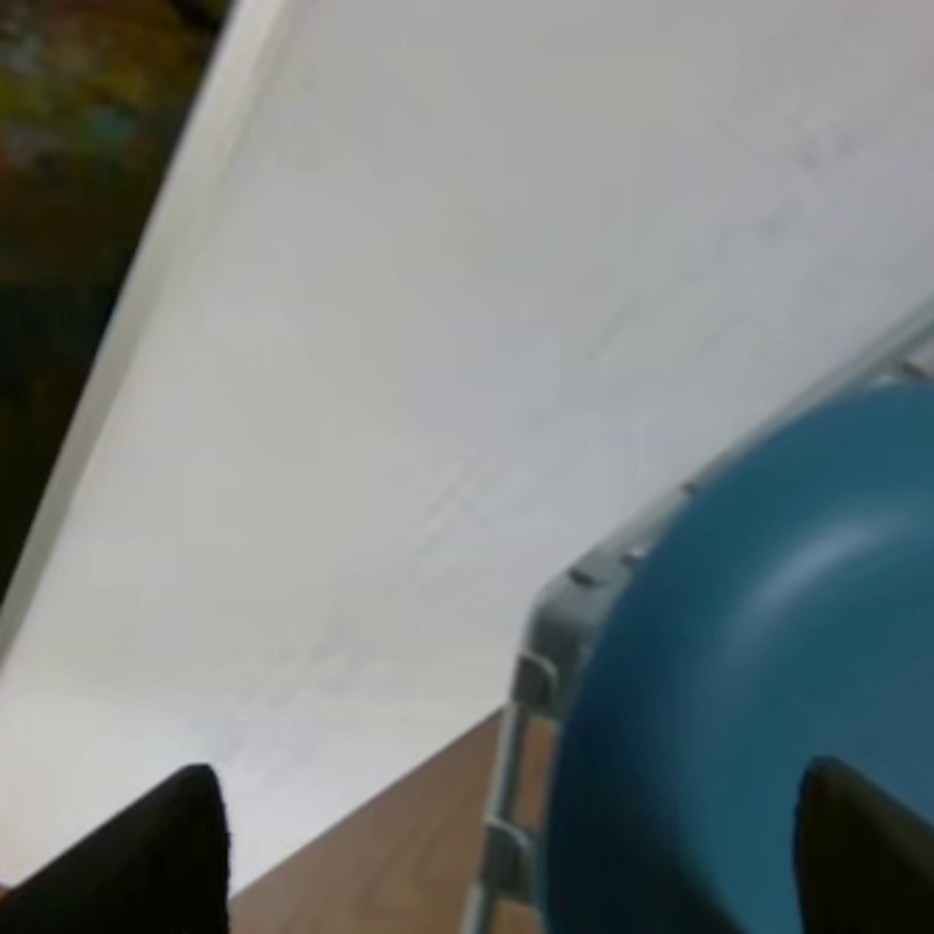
> Which direction and how far sideways to align the fingertips with the blue plate located at 907,606? Use a full sentence.
Compared with the fingertips, the blue plate located at 907,606 sits off to the side by 124 mm to the right.
> The blue plate located at 907,606 — how far ahead of the fingertips along the approach axis? Use a full sentence.
Depth-wise, along the approach, the blue plate located at 907,606 lies in front of the fingers by 165 mm.
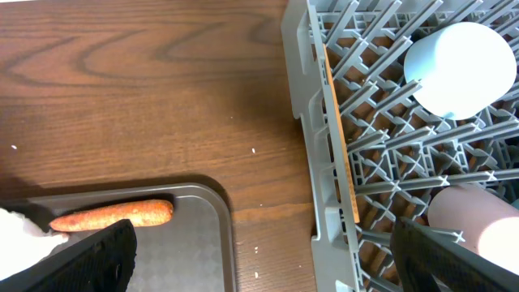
> Which direction and how far sideways to align the fingertips with the white cup located at 460,60? Use a full sentence.
Compared with the fingertips, the white cup located at 460,60 sits off to the side by 222 mm to the right.
> The white cup located at 460,60 — how far ahead of the fingertips along the approach axis? Use a full sentence.
Depth-wise, along the approach, the white cup located at 460,60 lies in front of the fingers by 229 mm.
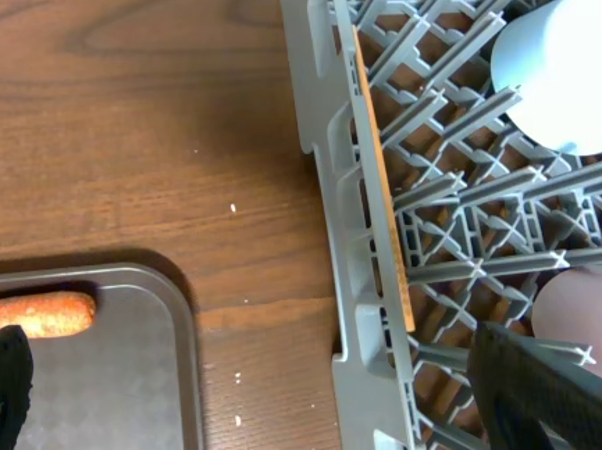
> Which direction and how far sideways to align the fingertips with the grey rack located at 516,211? Use a full sentence.
Compared with the fingertips, the grey rack located at 516,211 sits off to the side by 213 mm to the right.
> The white cup located at 587,53 — how far ahead of the fingertips along the approach axis? Use a full sentence.
Depth-wise, along the approach, the white cup located at 587,53 lies in front of the fingers by 230 mm.
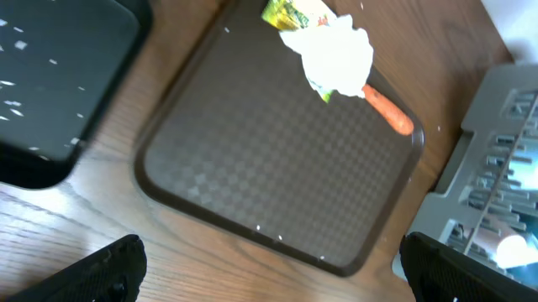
> Which direction and how far sideways to align the fingertips with the black tray located at 284,166? Use a full sentence.
Compared with the fingertips, the black tray located at 284,166 sits off to the side by 18 mm to the right.
> The white tissue located at 333,47 — how far ahead of the fingertips along the approach axis? Use a full sentence.
Depth-wise, along the approach, the white tissue located at 333,47 lies in front of the fingers by 283 mm.
